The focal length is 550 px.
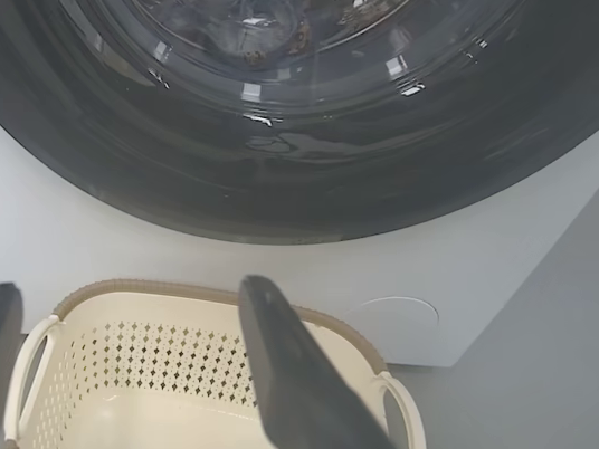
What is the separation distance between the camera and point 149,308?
0.494m

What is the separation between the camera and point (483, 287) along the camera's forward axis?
58.1 centimetres

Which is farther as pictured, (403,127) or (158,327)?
(158,327)

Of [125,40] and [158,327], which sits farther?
[158,327]

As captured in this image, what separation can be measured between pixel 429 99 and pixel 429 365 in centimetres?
35.6

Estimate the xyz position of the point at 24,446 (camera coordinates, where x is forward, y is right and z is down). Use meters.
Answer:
(0.372, -0.195, 0.164)

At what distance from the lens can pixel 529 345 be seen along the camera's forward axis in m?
0.749

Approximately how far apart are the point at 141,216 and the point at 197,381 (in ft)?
0.737

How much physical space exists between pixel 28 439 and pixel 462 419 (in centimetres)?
44.4

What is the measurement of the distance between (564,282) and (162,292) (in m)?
0.595

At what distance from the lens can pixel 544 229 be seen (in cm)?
53.5

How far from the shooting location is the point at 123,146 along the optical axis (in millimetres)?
362

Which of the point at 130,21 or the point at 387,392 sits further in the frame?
the point at 387,392

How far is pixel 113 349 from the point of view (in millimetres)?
511

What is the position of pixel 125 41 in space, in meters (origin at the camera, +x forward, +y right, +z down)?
(0.342, -0.110, -0.119)

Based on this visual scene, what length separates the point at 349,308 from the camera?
0.573 meters

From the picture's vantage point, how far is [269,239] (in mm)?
428

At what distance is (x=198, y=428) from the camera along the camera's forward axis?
54.9cm

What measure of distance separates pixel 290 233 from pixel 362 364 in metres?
0.140

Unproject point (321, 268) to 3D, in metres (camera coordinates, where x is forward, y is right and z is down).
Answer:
(0.527, 0.018, 0.040)

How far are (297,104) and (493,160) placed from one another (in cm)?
13.2
